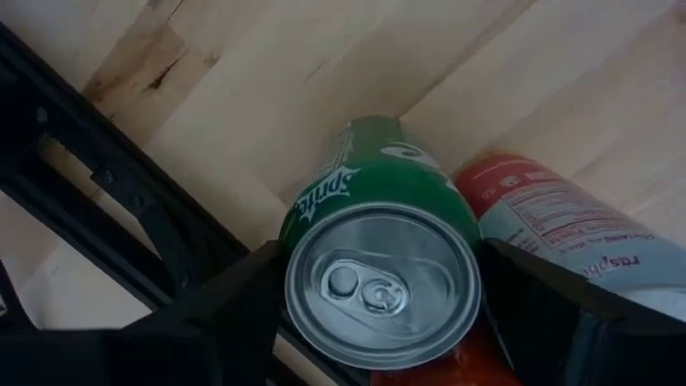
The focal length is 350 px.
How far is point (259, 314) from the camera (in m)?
0.08
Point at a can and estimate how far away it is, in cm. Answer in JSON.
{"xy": [379, 231], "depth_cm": 9.1}
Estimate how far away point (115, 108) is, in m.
0.20
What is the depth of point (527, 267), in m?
0.08
